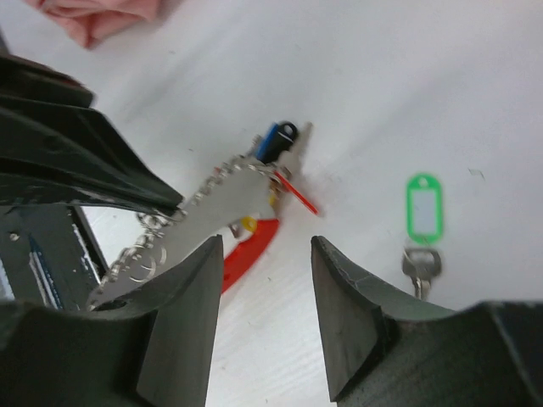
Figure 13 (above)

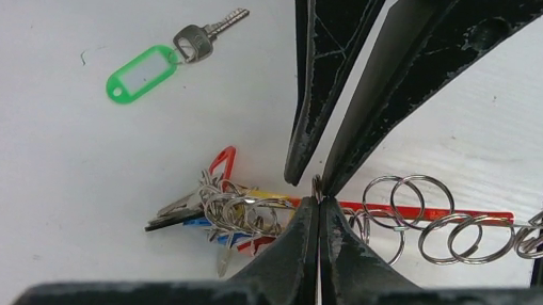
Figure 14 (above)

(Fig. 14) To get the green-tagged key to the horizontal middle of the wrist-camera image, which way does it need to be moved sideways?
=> right
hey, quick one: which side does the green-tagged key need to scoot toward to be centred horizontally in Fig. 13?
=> left
